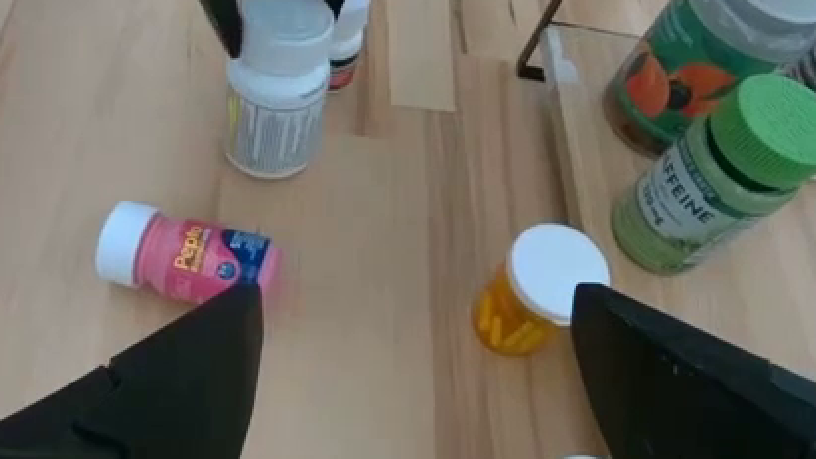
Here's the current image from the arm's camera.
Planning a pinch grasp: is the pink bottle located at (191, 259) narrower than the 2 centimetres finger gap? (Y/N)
N
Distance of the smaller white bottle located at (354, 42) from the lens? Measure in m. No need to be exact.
0.36 metres
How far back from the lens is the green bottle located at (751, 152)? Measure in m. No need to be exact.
0.24 metres
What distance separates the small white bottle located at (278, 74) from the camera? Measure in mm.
294 millimetres
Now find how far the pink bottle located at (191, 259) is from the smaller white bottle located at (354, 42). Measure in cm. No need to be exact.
15 centimetres
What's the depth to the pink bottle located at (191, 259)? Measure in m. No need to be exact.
0.28 metres
